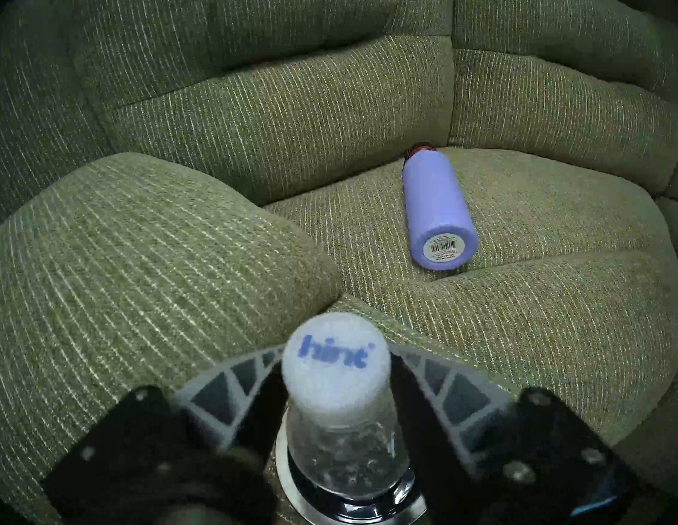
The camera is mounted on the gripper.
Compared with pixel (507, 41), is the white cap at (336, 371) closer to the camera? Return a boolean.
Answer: True
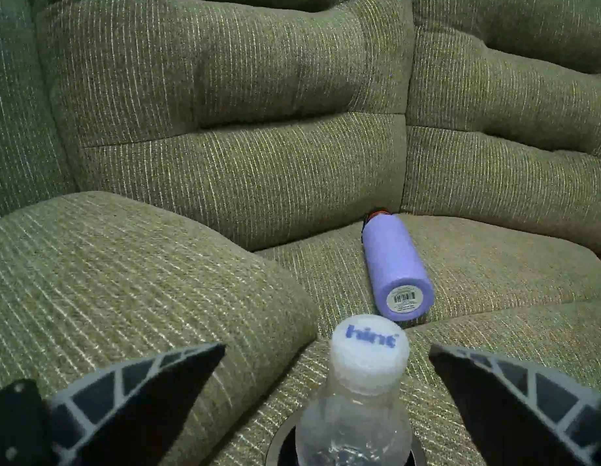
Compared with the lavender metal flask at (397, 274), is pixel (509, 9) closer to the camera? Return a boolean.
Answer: False
